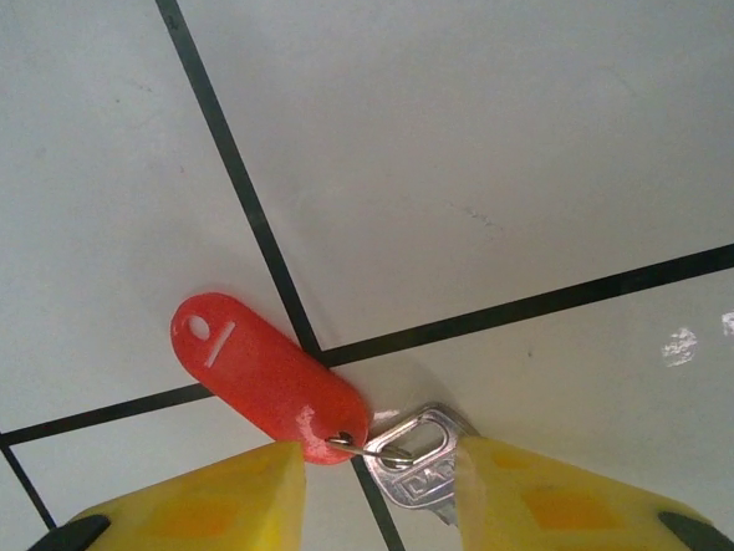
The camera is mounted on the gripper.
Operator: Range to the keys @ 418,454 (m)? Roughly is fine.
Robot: 0.10 m
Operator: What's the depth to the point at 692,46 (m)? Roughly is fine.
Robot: 0.07 m
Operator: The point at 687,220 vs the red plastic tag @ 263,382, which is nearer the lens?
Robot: The point at 687,220
